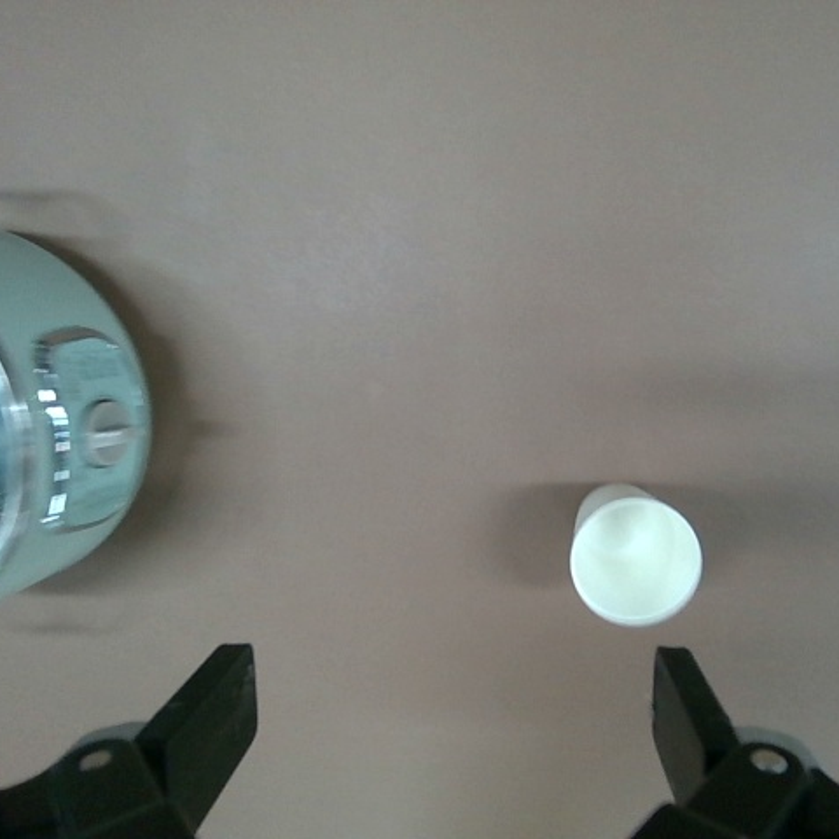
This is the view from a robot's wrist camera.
Q: what sideways move puts the gripper in line with the pot at <41, 420>? In millimetres, please. Roughly is fine.
A: Left by 233 mm.
Q: Quick check: fingertips to the pot at <41, 420>, along the approach axis, how far? In millimetres, please. Roughly is fine.
A: 199 mm.
